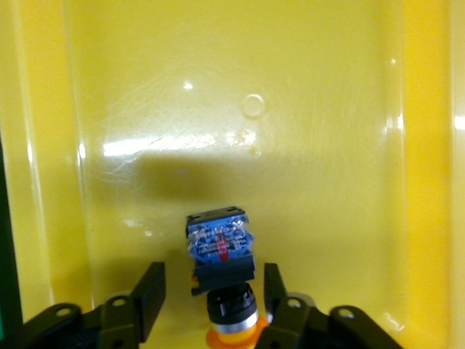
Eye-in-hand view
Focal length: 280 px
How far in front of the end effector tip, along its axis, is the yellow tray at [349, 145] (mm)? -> approximately 38 millimeters
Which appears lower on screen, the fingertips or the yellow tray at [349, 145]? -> the fingertips
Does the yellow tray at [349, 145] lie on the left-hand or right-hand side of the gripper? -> right
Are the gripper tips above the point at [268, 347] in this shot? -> yes
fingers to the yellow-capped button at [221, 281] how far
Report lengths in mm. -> approximately 10 millimeters
